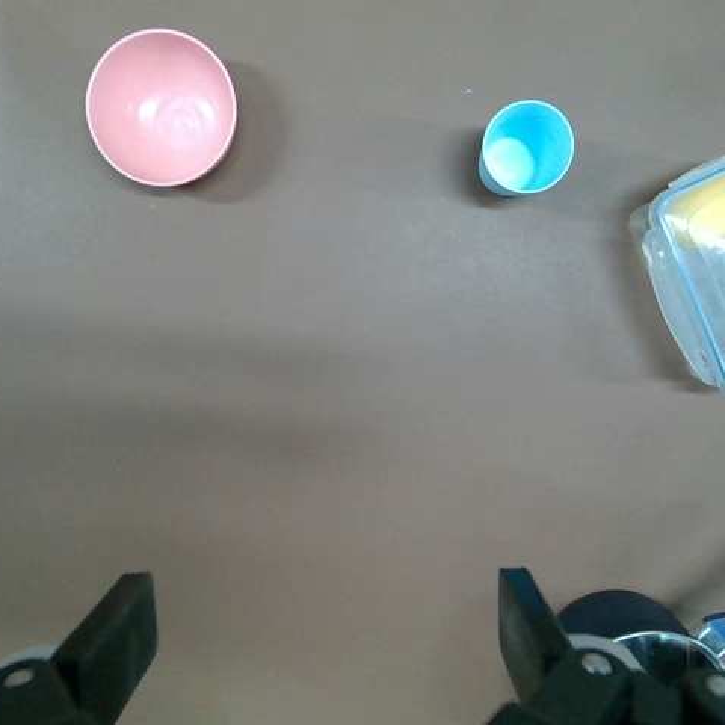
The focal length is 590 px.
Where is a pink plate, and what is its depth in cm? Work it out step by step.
Pixel: (160, 98)
Edge pixels: (86, 107), (236, 107)
Apparent size = 236 − 86 = 150 px
Real size ≈ 13.5 cm
Distance from the camera = focal length × real size ÷ apparent size = 590 × 13.5 ÷ 150 = 53.1 cm
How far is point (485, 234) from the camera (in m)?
0.578
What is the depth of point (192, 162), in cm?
56.1
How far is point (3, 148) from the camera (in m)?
0.576
